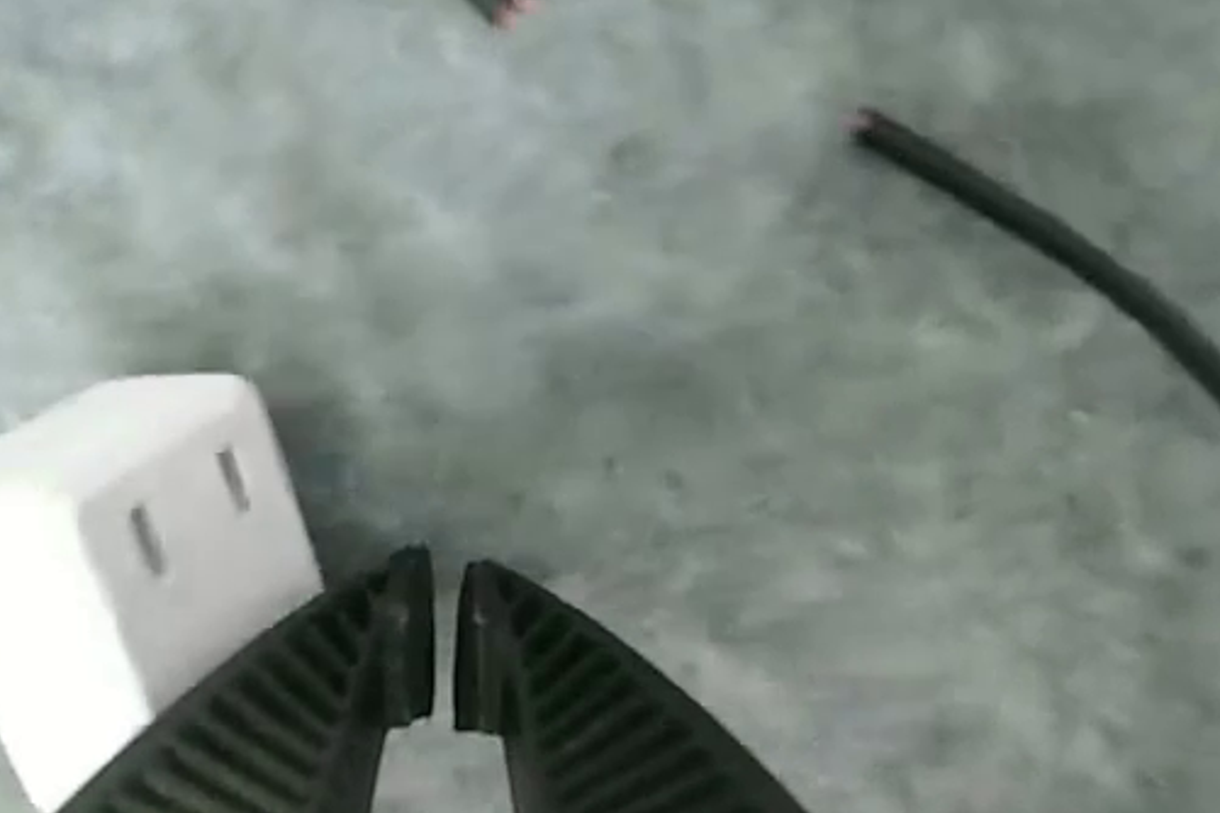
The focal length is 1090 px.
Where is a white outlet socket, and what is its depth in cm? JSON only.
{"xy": [120, 561], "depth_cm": 9.5}
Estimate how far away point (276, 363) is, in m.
0.119
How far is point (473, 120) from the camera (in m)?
0.112
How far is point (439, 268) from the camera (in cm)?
11.6
